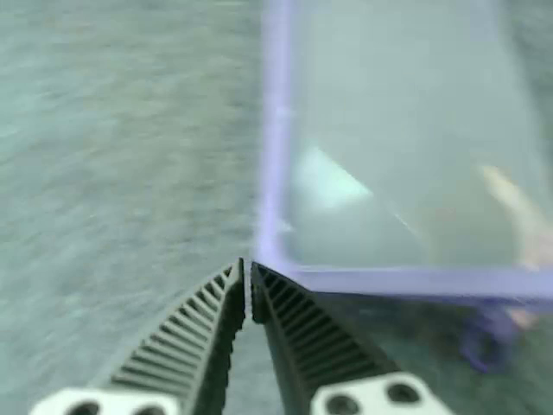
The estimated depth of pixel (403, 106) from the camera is 217 mm.
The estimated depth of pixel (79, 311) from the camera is 198 mm.
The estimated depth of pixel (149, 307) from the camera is 194 mm.
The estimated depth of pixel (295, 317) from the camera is 104 mm.
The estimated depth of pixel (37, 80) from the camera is 262 mm.
